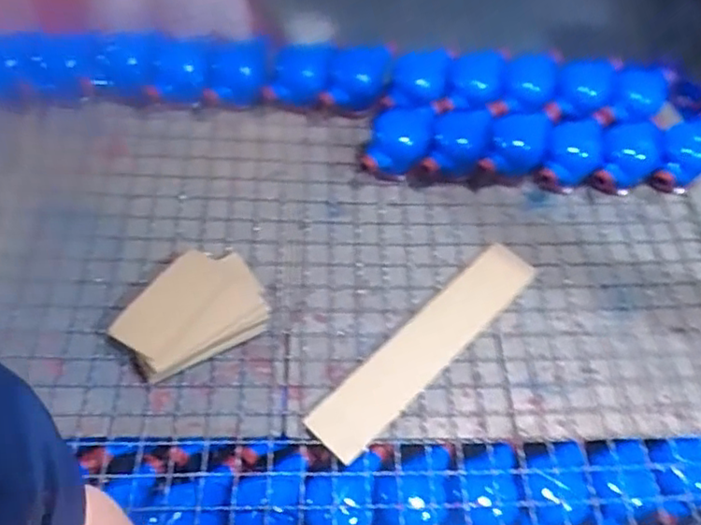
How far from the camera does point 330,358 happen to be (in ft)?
2.49

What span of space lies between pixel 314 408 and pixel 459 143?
0.43 m

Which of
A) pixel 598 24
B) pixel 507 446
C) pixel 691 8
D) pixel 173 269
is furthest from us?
pixel 598 24

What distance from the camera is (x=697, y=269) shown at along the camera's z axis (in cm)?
84.4

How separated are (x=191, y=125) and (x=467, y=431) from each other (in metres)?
0.60

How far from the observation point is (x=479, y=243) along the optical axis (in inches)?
34.03

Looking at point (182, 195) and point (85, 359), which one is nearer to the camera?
point (85, 359)

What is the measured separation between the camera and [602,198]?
902 mm

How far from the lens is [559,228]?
2.878 feet

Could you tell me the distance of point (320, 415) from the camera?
707 millimetres

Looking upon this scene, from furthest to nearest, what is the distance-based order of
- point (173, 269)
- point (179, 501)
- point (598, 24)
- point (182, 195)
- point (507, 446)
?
point (598, 24) → point (182, 195) → point (173, 269) → point (507, 446) → point (179, 501)

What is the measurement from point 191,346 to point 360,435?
0.22m

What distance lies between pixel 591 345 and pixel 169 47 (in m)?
0.68

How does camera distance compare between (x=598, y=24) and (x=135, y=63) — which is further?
(x=598, y=24)

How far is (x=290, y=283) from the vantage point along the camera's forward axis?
0.82 meters

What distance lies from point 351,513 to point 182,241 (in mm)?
417

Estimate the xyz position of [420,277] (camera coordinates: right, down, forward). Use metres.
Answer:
(0.093, 0.021, 0.833)

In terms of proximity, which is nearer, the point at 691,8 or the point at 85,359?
the point at 85,359

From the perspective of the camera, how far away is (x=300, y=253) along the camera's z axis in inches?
33.26

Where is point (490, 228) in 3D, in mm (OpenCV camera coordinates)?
(196, -48, 875)

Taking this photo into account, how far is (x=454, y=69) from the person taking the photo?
2.969 ft

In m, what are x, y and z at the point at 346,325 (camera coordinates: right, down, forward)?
(-0.005, 0.080, 0.794)

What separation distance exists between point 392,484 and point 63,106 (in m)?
0.73
